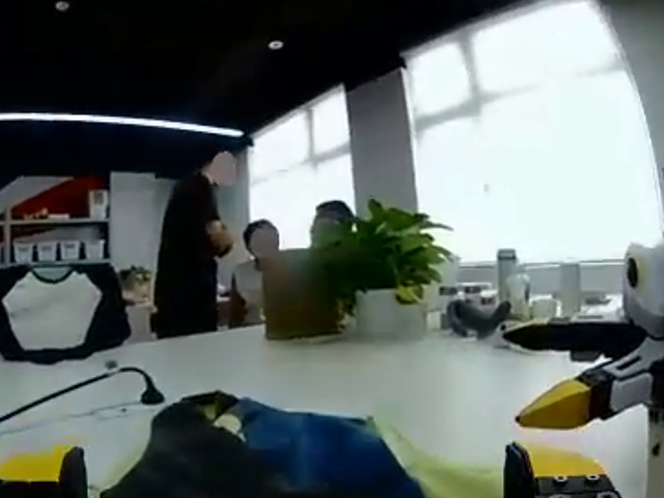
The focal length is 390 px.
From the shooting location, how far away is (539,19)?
6.528 ft

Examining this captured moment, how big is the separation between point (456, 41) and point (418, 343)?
255.1 cm

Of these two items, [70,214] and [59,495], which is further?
[70,214]

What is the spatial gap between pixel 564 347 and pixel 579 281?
0.751 meters

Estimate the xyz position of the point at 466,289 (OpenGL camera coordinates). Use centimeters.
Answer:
(38.9, -11.0, -105.9)

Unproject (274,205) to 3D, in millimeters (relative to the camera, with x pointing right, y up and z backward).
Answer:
(-633, 491, -4220)

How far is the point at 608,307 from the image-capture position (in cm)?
112.0

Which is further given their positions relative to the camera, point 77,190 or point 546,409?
point 77,190

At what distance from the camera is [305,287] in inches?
41.83

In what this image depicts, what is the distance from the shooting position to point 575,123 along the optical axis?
193.5 cm

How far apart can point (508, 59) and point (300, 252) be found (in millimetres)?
2208

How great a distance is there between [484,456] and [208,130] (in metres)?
4.189

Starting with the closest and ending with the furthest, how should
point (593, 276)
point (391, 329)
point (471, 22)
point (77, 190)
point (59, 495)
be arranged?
point (59, 495)
point (391, 329)
point (593, 276)
point (471, 22)
point (77, 190)

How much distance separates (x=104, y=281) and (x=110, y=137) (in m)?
4.193

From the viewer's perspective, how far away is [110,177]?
4602 mm

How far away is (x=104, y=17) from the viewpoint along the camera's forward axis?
6.662 ft

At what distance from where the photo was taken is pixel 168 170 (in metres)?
5.162

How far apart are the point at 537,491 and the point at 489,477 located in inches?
8.72

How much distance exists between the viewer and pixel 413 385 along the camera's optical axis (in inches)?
21.78

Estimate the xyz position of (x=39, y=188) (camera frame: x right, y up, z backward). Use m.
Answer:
(-3.843, 0.896, -3.968)

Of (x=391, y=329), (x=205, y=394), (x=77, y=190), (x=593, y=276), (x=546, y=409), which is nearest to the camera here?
(x=546, y=409)

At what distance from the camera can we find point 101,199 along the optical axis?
4416 millimetres

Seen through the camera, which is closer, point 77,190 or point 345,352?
point 345,352
